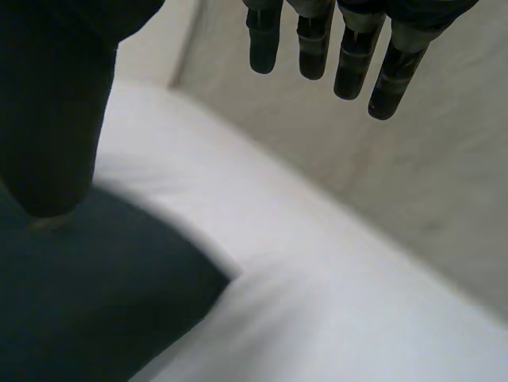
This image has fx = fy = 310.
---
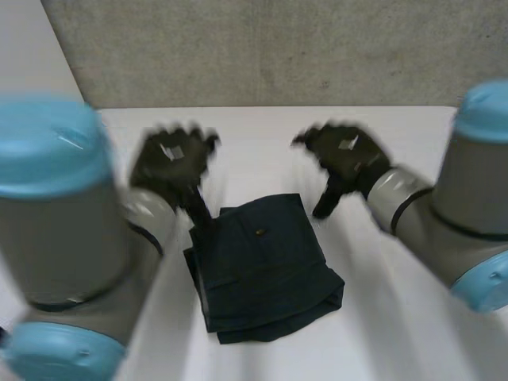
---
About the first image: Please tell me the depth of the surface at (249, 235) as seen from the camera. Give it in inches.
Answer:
16.9 inches.
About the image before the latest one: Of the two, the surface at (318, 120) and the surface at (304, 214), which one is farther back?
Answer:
The surface at (318, 120).
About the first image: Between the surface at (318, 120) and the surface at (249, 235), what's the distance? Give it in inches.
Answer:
15.0 inches.
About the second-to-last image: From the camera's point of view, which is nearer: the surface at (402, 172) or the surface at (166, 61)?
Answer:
The surface at (402, 172).
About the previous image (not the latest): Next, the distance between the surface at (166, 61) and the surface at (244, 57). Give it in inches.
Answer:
9.4 inches.
